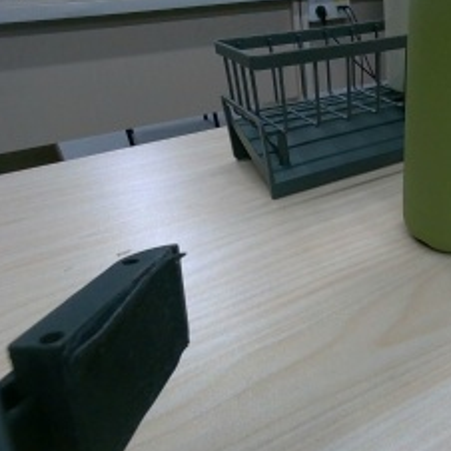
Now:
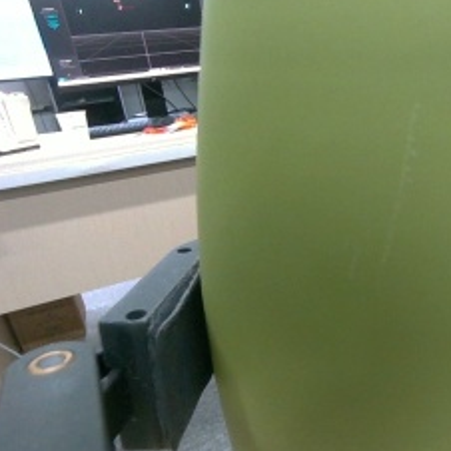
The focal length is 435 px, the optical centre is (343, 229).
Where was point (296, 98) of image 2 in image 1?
out of view
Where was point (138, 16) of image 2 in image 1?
out of view
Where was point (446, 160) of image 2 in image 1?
out of view
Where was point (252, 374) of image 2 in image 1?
out of view
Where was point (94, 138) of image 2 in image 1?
out of view
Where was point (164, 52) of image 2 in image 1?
out of view
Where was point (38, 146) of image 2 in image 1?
out of view
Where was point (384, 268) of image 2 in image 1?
out of view
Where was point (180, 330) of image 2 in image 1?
out of view
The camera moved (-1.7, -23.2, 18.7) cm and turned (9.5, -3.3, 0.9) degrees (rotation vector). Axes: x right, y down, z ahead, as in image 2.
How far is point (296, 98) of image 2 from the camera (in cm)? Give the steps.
Same point in image 1: out of view, so can't triangulate
Depth by eye ≈ 5.3 cm
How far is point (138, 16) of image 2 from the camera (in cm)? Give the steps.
Same point in image 1: out of view, so can't triangulate
Depth by eye ≈ 139.5 cm
